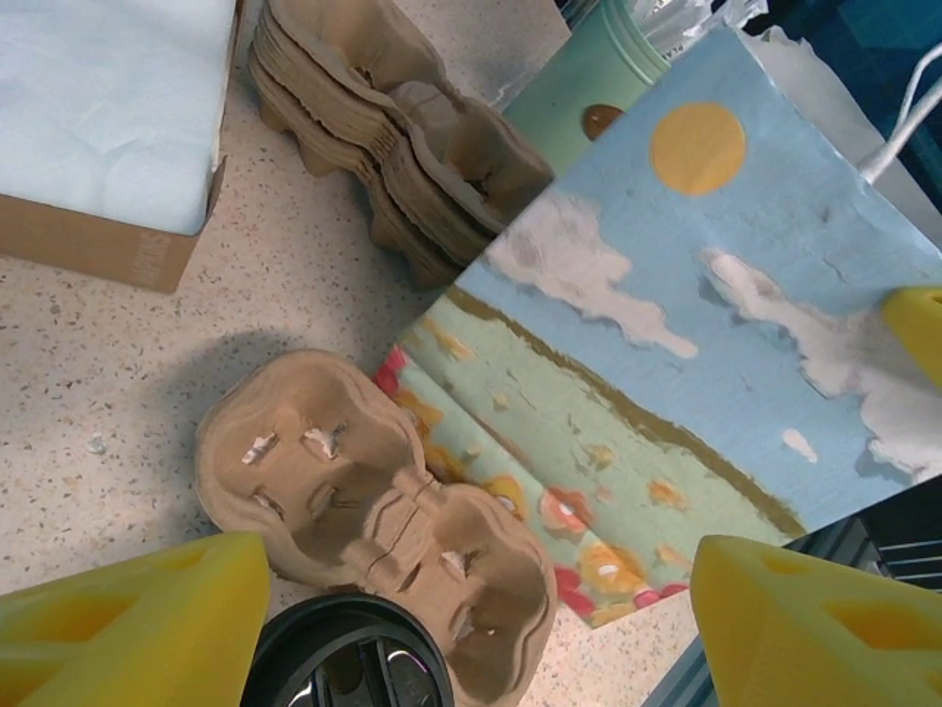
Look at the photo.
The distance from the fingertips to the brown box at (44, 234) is 27 cm.
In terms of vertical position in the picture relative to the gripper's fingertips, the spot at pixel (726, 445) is further up.
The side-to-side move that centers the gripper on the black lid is 5 cm to the left.
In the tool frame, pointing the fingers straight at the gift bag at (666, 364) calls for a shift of 8 cm to the right and 5 cm down.
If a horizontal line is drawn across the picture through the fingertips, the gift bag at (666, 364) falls above it.
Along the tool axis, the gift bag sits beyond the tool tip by 16 cm.
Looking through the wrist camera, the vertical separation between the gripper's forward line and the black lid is 11 cm down.
